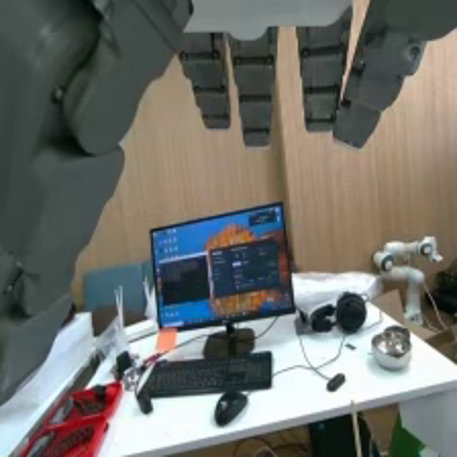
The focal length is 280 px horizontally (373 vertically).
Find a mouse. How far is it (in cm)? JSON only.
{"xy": [229, 404], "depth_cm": 77.0}
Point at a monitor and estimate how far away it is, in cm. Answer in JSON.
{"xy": [227, 270], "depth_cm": 110.5}
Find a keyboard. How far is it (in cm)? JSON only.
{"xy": [251, 372], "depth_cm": 91.7}
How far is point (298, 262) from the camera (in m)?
2.581
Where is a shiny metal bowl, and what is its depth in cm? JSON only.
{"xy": [390, 347], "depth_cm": 83.5}
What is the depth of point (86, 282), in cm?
265.7
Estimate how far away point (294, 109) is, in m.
2.529
